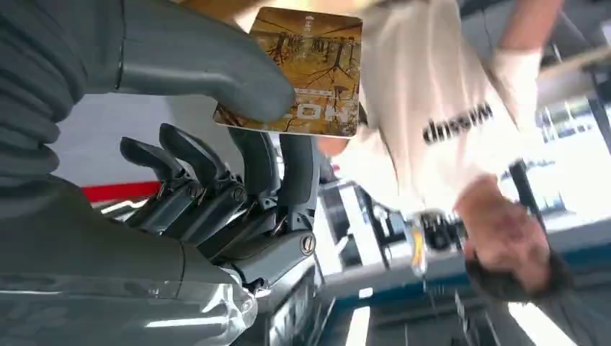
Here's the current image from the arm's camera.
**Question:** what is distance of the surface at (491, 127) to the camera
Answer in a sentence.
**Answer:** The z-distance from the camera to the surface at (491, 127) is 0.647 metres.

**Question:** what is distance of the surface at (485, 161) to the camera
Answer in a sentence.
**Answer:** The z-distance from the camera to the surface at (485, 161) is 0.671 metres.

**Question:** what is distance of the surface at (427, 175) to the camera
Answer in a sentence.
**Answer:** The z-distance from the camera to the surface at (427, 175) is 0.680 metres.

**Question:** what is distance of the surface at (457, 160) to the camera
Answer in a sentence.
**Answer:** The z-distance from the camera to the surface at (457, 160) is 0.668 metres.

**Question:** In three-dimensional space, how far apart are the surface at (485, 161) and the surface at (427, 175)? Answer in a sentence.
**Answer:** From the surface at (485, 161) to the surface at (427, 175) it is 0.127 metres.

